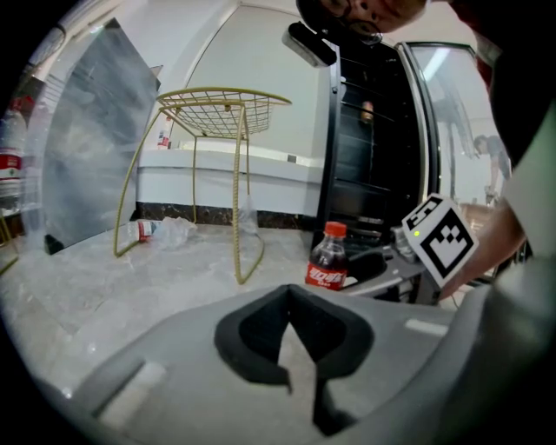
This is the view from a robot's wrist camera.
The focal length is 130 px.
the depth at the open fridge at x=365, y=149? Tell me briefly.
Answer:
The open fridge at x=365, y=149 has a depth from the camera of 50.5 centimetres.
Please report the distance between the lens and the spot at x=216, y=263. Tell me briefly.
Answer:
The estimated depth of the spot at x=216, y=263 from the camera is 30.5 centimetres.
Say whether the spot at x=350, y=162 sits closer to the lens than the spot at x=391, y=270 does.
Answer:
No.
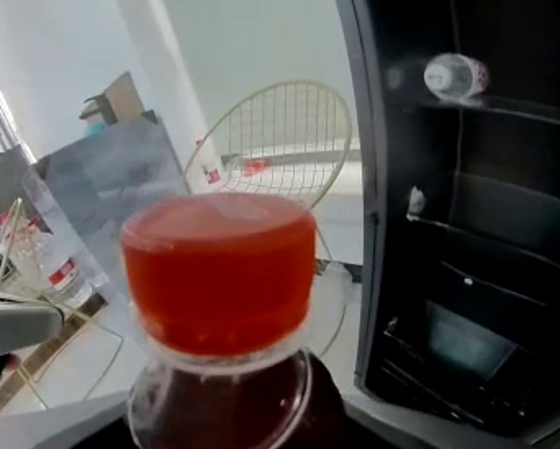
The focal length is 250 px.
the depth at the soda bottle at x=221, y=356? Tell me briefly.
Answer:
The soda bottle at x=221, y=356 has a depth from the camera of 5.8 centimetres.
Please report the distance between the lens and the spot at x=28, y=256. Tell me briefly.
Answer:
The estimated depth of the spot at x=28, y=256 from the camera is 81.7 centimetres.
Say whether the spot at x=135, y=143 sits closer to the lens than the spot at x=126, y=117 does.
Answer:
Yes.
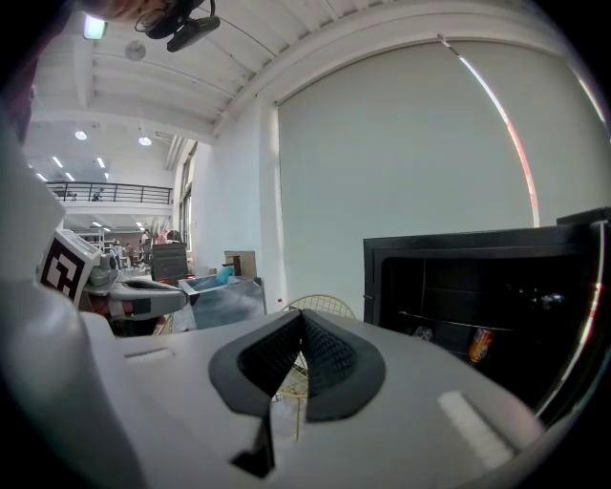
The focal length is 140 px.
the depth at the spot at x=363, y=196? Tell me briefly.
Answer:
The spot at x=363, y=196 has a depth from the camera of 76.0 centimetres.
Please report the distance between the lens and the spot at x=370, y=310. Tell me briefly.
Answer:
The estimated depth of the spot at x=370, y=310 from the camera is 26.1 centimetres.
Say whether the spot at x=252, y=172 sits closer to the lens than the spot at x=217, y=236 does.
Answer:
Yes.
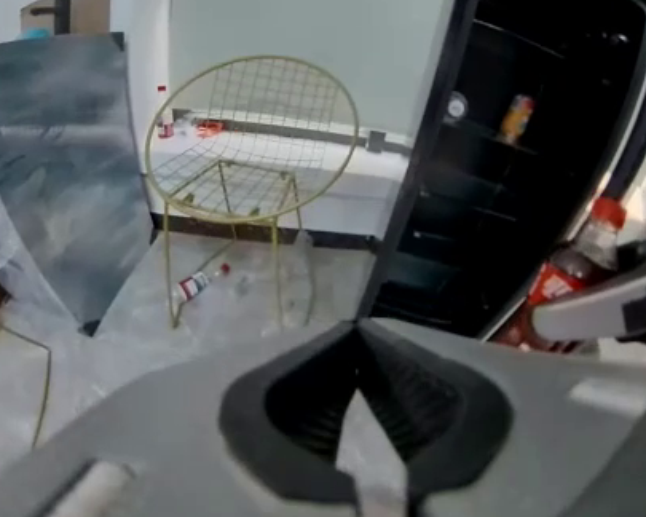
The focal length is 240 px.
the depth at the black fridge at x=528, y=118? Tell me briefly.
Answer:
The black fridge at x=528, y=118 has a depth from the camera of 43.4 centimetres.
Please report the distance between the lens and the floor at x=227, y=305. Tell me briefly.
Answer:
The estimated depth of the floor at x=227, y=305 from the camera is 76.5 centimetres.
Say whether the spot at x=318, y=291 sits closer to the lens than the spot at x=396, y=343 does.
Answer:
No.
